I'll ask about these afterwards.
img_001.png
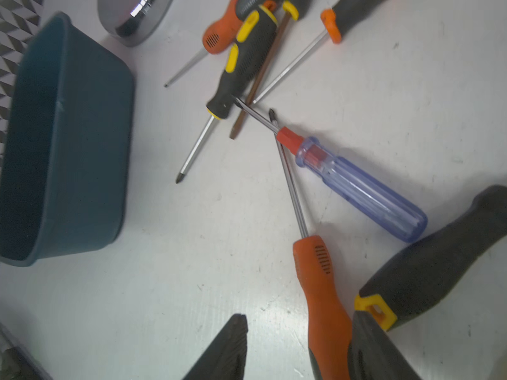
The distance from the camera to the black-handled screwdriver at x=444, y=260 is 8.0 centimeters.
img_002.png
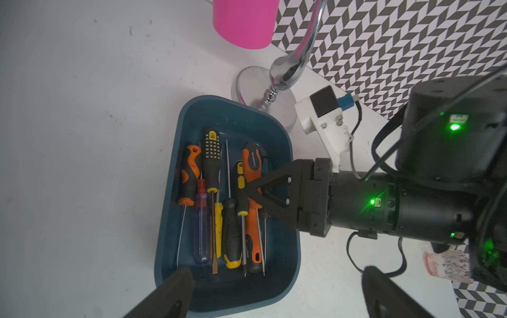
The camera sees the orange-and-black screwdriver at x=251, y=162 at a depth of 27.6 centimeters.
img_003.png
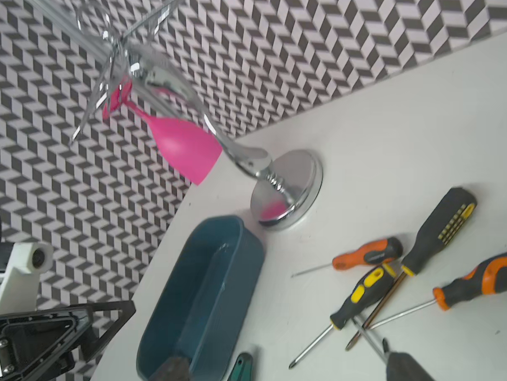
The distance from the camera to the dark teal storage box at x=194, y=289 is 48.5 centimeters.
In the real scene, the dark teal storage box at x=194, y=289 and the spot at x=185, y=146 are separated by 22.8 centimeters, point to point.
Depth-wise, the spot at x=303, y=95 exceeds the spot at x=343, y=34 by 12.4 centimeters.
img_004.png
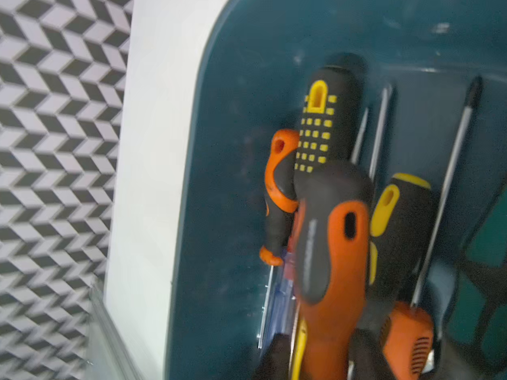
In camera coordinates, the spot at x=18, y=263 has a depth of 38.9 centimeters.
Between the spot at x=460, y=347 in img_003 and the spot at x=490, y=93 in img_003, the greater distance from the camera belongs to the spot at x=490, y=93 in img_003.
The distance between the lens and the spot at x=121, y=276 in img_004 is 41.5 centimeters.
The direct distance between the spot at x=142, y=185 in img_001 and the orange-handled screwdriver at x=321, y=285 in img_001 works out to 22.5 centimeters.
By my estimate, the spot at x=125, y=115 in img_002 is 25.1 centimeters from the camera.
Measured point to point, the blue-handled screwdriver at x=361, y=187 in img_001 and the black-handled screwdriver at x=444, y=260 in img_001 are 4.7 centimeters apart.
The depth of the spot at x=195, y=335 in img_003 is 43.8 centimeters.
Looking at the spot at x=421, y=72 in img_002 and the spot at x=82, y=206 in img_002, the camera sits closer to the spot at x=82, y=206 in img_002.
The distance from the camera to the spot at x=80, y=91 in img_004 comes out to 35.2 centimeters.
